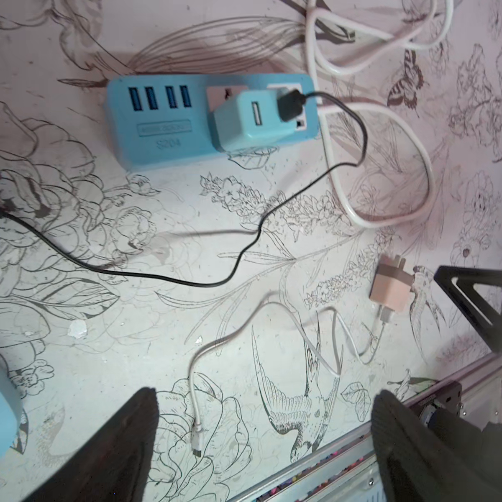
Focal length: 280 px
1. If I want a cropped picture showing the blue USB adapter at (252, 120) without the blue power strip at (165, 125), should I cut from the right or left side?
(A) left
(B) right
A
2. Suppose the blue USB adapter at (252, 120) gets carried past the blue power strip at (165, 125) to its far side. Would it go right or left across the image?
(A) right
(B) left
B
